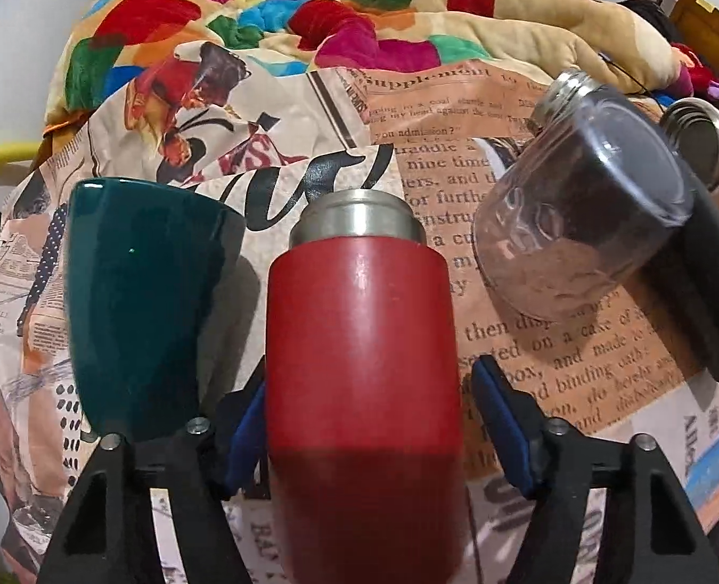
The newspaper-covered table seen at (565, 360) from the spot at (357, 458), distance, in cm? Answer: Approximately 11.1 cm.
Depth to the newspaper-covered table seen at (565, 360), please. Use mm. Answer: Approximately 126 mm.
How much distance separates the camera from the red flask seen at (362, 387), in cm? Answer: Approximately 7.4 cm.
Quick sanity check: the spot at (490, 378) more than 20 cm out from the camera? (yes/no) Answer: No.
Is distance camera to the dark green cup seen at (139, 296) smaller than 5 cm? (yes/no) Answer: No.
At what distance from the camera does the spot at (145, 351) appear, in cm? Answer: Approximately 8.1 cm.
